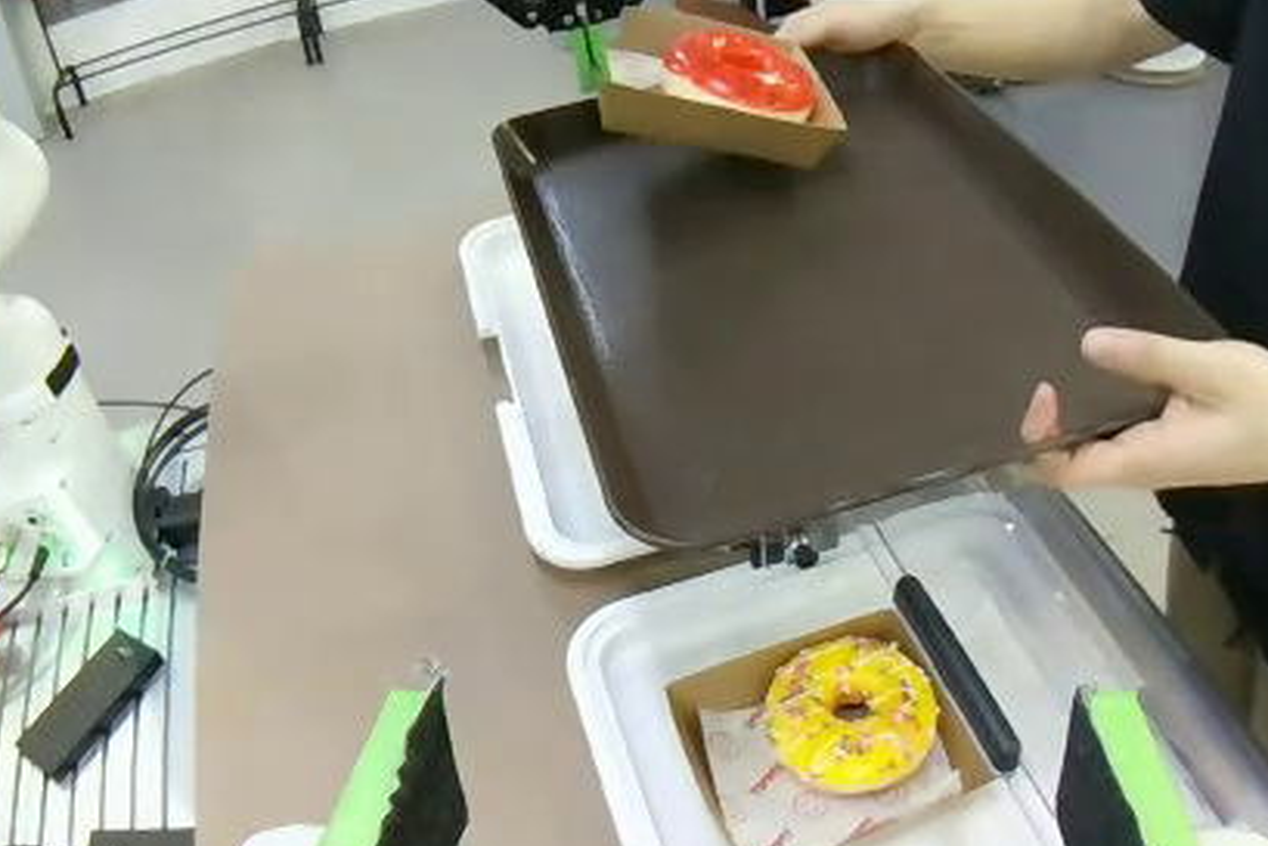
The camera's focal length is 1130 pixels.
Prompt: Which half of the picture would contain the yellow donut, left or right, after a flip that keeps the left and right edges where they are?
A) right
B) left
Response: A) right

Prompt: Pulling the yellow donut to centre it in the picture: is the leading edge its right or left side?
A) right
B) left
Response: B) left

